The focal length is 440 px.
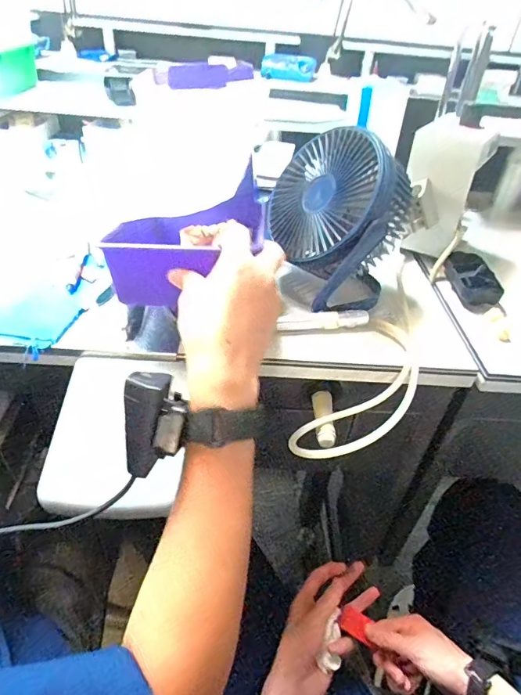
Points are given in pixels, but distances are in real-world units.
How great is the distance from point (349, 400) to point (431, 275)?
9.56 inches

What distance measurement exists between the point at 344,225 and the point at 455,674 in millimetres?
509

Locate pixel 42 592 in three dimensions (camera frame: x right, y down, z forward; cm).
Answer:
(-25.4, 28.6, 51.4)

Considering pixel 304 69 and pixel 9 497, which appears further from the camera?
pixel 304 69

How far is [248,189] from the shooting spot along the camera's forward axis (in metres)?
0.512

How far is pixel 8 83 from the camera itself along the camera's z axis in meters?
0.649

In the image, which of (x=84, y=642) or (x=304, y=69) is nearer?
(x=84, y=642)

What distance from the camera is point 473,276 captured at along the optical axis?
0.560 m

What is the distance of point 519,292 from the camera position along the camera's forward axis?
82.7 centimetres

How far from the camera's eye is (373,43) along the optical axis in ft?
5.899

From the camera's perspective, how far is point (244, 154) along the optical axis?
70.3 centimetres

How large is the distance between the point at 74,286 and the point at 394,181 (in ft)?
1.229

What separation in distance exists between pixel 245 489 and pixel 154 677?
0.403ft

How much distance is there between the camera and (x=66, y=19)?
185.9cm

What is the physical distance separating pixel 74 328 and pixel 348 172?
1.123ft

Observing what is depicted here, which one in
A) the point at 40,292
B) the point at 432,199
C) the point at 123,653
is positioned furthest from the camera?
the point at 432,199

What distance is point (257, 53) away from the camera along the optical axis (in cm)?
180.5

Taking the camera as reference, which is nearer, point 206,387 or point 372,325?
point 206,387

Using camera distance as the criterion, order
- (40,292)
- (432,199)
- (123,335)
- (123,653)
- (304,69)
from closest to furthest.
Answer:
(123,653), (123,335), (40,292), (432,199), (304,69)

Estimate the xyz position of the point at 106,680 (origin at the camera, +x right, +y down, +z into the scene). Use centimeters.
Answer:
(-8.9, 19.3, 25.6)

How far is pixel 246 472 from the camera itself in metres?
0.325

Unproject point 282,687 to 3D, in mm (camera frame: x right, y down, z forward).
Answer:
(24, 362, 470)

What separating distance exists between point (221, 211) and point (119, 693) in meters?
0.454
